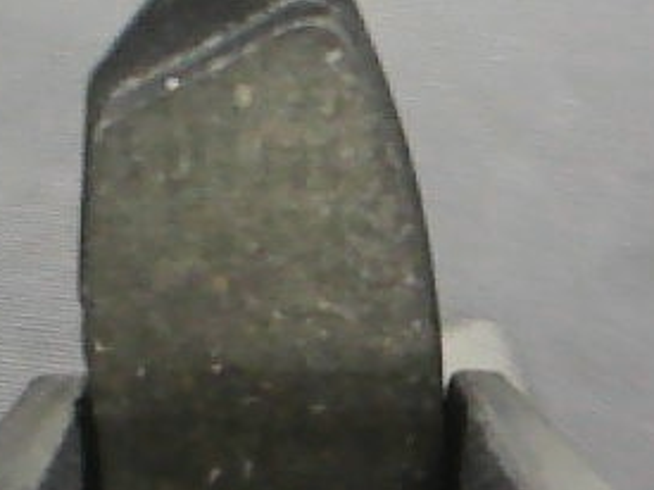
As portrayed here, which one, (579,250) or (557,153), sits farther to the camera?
(557,153)

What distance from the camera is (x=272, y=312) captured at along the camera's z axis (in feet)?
0.376

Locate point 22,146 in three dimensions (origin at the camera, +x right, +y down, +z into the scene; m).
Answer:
(-0.129, -0.042, 0.494)

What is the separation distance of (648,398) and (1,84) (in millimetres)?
304

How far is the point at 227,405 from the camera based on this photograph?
11.5 cm

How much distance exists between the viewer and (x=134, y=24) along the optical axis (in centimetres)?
11.5

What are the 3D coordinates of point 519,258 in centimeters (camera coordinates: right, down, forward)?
(7.2, 0.5, 44.3)

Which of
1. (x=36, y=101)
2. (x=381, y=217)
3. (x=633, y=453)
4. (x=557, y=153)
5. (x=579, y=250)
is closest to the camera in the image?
(x=381, y=217)

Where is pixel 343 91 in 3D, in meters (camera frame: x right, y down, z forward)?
(0.002, -0.015, 0.112)

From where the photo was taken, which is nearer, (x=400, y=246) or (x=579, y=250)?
(x=400, y=246)

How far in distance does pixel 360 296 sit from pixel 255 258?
0.011m

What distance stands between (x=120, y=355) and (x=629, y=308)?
0.339 m

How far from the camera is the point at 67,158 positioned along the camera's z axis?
1.601 ft

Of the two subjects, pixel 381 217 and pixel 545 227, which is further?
pixel 545 227

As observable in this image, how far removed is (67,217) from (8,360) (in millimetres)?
67

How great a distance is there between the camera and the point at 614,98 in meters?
0.492

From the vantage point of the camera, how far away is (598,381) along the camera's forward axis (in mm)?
408

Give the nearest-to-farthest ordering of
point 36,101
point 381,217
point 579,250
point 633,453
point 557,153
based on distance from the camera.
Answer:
1. point 381,217
2. point 633,453
3. point 579,250
4. point 557,153
5. point 36,101

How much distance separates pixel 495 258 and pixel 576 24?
13.7 cm

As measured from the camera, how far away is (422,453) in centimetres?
11.7

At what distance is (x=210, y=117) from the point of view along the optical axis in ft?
0.366

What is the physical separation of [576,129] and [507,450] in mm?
396

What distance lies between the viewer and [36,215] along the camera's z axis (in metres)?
0.470
